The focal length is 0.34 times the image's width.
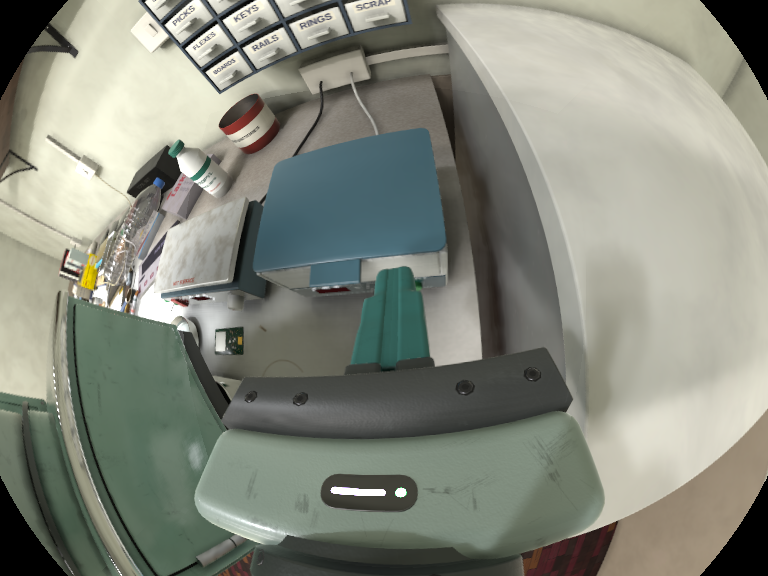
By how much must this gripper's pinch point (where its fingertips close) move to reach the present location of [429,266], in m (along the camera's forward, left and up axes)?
(0.042, -0.027, 0.017)

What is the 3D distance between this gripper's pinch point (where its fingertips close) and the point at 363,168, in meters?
0.114

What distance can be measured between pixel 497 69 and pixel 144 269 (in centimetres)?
72.8

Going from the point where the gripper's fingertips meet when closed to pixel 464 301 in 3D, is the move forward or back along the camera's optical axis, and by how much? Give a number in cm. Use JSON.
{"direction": "forward", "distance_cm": 9.7}

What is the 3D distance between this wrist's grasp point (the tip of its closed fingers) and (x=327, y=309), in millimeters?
151

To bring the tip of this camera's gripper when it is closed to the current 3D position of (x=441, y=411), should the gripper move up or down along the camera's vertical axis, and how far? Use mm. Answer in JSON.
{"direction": "down", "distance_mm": 28}

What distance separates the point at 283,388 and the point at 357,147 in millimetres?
212

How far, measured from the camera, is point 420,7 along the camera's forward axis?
235 mm

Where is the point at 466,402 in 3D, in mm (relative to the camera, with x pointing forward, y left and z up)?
(53, -19, -26)

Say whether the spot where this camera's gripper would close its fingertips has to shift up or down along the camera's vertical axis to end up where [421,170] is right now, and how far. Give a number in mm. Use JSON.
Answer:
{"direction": "up", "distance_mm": 92}

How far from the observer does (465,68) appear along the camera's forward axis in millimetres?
248

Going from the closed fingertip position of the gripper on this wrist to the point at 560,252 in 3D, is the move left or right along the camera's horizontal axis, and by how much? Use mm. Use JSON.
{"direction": "right", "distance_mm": 84}

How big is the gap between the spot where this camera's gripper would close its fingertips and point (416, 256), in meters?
0.035

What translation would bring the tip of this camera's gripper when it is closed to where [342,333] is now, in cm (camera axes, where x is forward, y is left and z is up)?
(11.9, 5.3, -4.9)

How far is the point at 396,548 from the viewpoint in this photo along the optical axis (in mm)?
28

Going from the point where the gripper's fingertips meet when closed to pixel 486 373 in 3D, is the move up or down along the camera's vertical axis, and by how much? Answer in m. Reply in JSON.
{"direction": "down", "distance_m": 0.021}

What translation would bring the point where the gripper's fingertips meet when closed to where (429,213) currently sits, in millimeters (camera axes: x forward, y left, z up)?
(21, -24, 53)

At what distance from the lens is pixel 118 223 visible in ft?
1.948

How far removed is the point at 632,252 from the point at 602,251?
0.023 meters

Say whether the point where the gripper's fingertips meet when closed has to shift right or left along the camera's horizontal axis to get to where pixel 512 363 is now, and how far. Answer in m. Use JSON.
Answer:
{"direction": "right", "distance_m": 0.025}
